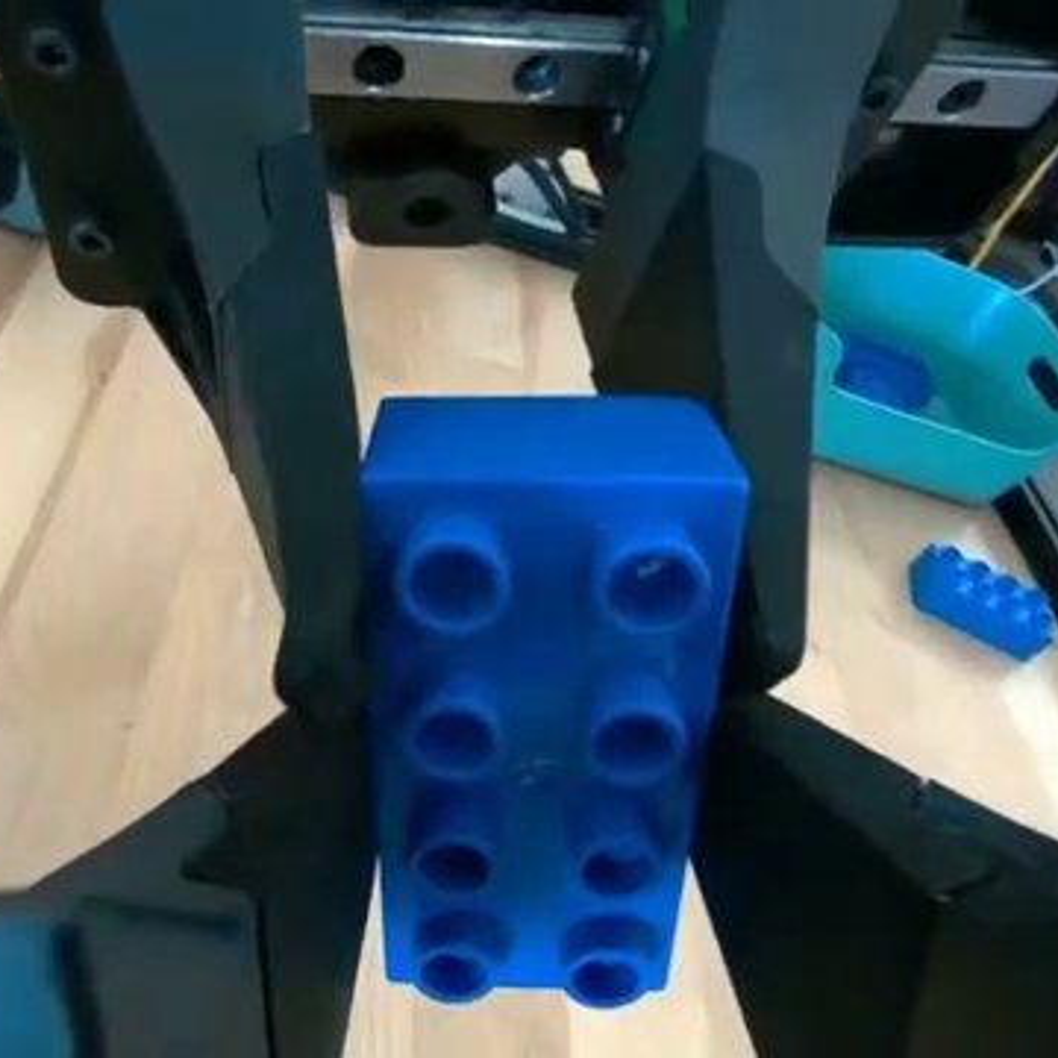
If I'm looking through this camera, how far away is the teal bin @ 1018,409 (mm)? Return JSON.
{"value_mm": 539}
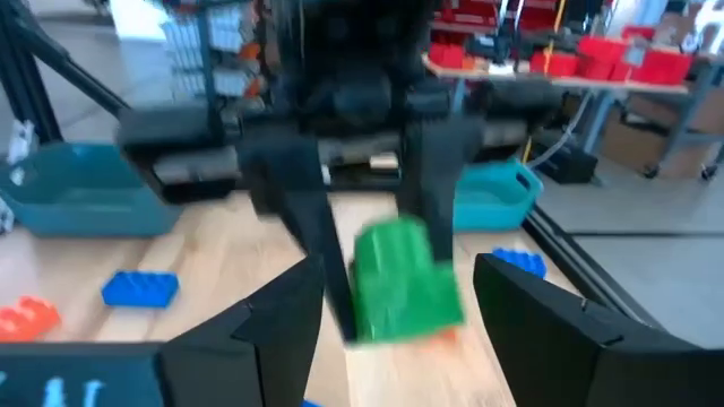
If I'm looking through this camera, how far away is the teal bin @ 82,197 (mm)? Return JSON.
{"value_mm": 525}
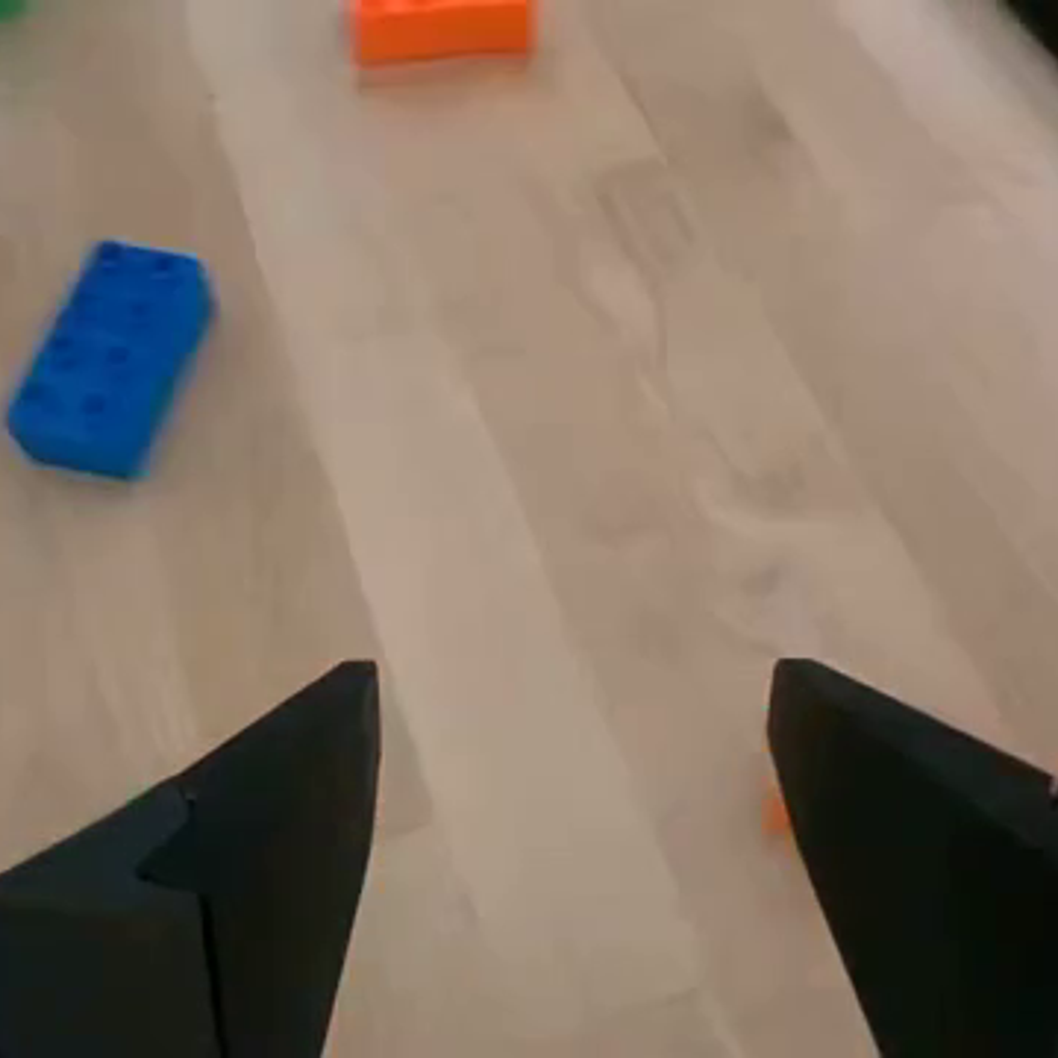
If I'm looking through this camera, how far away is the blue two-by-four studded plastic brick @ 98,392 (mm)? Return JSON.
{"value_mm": 238}
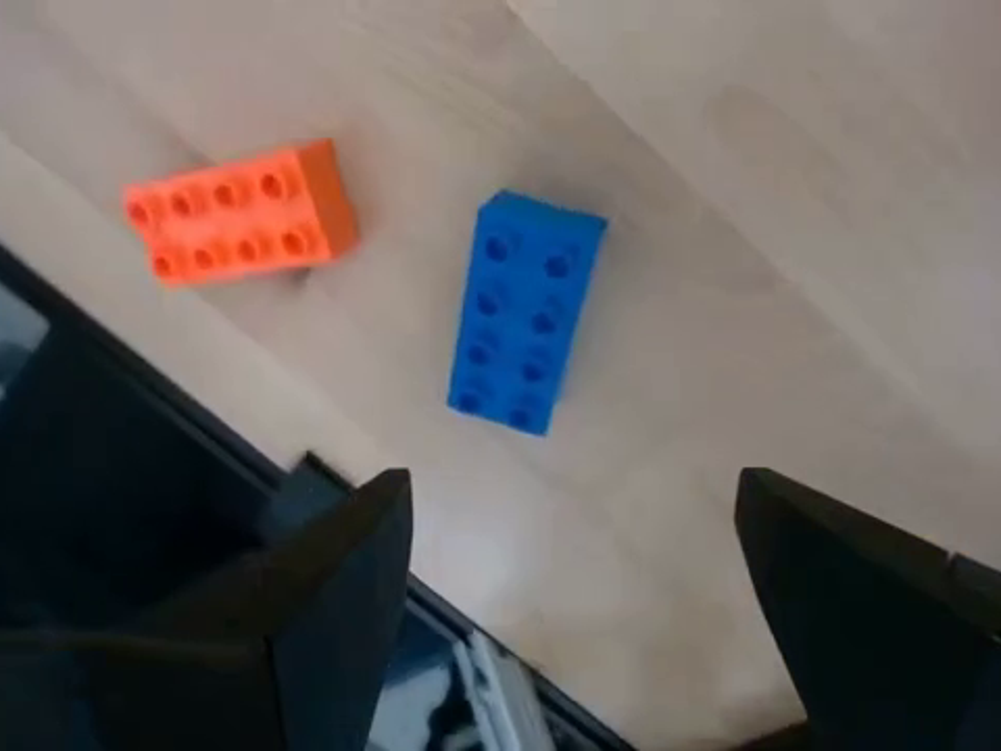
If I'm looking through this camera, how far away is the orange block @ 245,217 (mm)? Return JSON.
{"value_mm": 196}
